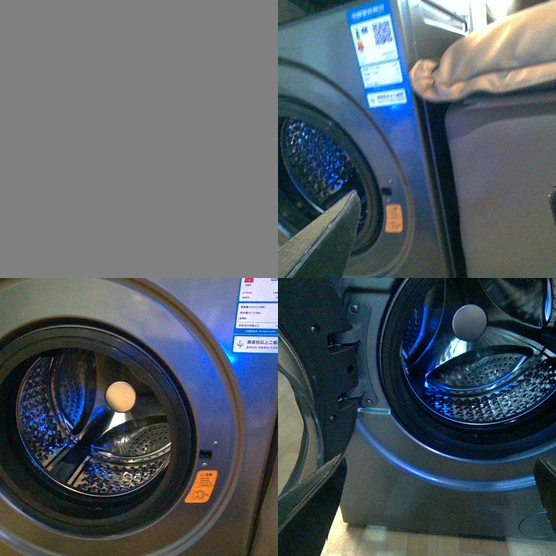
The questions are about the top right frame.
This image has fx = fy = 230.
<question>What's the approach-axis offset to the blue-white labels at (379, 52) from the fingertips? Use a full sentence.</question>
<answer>In the gripper's forward direction, the gap from the tips to the blue-white labels at (379, 52) measures 24.3 centimeters.</answer>
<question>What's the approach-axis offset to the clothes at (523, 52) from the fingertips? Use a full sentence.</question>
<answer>In the gripper's forward direction, the gap from the tips to the clothes at (523, 52) measures 20.1 centimeters.</answer>
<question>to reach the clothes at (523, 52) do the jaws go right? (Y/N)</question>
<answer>Y</answer>
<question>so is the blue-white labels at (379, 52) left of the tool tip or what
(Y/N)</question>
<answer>Y</answer>
